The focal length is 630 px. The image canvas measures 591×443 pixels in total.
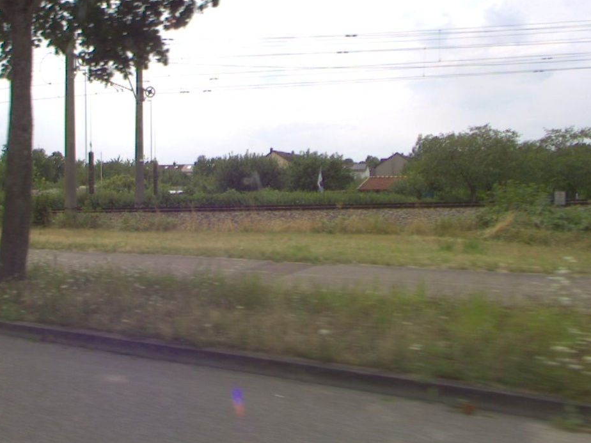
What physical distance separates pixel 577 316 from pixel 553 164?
126ft

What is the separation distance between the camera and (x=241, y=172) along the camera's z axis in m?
44.9

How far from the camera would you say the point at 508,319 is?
6475 mm

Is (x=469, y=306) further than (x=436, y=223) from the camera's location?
No

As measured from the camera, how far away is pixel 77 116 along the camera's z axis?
938 inches

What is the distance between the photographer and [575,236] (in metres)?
18.4

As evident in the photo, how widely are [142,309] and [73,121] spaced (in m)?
18.6

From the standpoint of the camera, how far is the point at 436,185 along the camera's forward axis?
41.6 metres

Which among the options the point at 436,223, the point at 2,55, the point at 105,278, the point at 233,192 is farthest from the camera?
the point at 233,192

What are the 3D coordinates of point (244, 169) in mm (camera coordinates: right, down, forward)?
(-3714, -3636, 44919)

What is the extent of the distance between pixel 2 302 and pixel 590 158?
131 feet

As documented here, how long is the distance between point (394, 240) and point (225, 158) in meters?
28.2

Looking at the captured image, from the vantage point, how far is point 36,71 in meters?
8.74

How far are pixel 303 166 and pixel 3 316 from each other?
41686 mm

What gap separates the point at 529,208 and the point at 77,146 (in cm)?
1620

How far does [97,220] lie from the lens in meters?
23.6

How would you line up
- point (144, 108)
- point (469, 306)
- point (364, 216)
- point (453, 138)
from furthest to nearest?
point (453, 138)
point (144, 108)
point (364, 216)
point (469, 306)

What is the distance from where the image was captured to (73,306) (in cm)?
722

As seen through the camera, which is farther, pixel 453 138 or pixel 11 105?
pixel 453 138

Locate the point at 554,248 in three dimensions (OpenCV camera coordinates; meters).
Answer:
(6.79, 0.67, 18.08)

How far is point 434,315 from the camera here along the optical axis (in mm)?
6844

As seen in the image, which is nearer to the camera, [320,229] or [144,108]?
[320,229]

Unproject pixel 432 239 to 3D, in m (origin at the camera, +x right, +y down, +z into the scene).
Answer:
(4.01, 0.51, 19.75)
